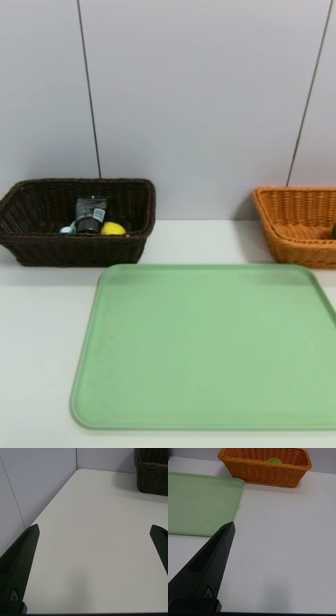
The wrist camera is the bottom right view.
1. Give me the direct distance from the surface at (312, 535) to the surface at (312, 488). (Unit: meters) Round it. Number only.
0.25
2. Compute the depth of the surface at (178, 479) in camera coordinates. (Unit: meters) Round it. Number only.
0.54
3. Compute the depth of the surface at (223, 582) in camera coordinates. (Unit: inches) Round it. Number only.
11
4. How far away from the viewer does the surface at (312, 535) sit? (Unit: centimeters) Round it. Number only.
35
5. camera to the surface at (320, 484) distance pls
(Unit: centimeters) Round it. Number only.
55
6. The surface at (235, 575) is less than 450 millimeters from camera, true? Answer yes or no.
yes
